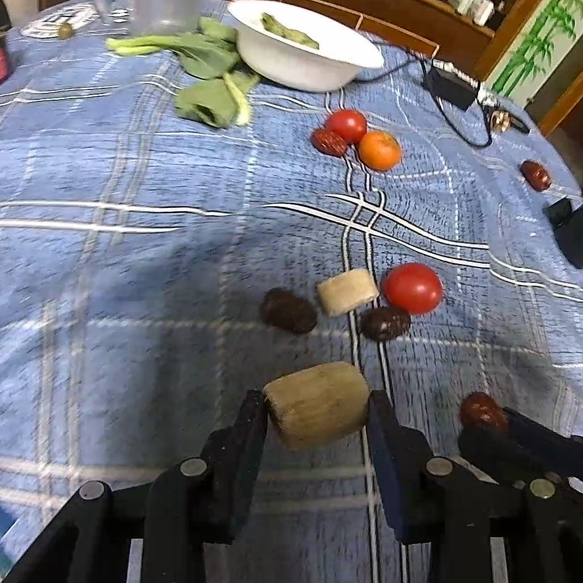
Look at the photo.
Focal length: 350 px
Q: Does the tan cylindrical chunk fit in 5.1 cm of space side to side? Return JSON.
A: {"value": true}
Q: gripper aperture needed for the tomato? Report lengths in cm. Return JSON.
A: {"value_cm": 3.5}
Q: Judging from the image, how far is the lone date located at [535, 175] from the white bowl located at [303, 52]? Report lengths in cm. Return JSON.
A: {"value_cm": 29.7}
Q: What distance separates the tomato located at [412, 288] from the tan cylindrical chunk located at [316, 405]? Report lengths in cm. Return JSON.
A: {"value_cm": 10.0}
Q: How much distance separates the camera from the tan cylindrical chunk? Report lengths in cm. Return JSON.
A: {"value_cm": 10.9}
